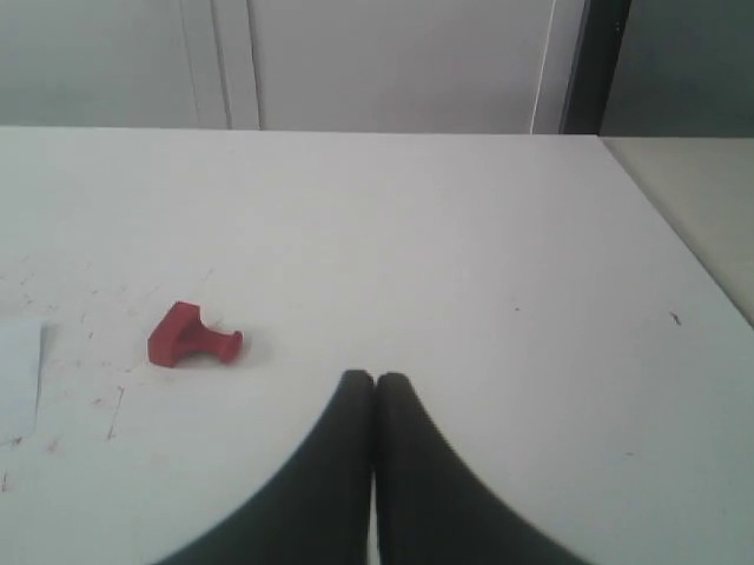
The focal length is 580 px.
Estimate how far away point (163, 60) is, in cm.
90.1
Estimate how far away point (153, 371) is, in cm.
37.8
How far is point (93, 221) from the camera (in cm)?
53.5
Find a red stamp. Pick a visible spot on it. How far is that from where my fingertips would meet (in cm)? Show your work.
Where the fingertips would meet: at (383, 421), depth: about 12.0 cm
Red stamp: at (191, 337), depth: about 38.5 cm
Forward = object depth - fingertip depth = 38.5 - 12.0 = 26.5 cm
Right of the fingertips: about -12.3 cm
Down from the fingertips: about 1.8 cm
Distance = sqrt(forward^2 + right^2 + down^2) = sqrt(26.5^2 + (-12.3)^2 + 1.8^2) = 29.3 cm
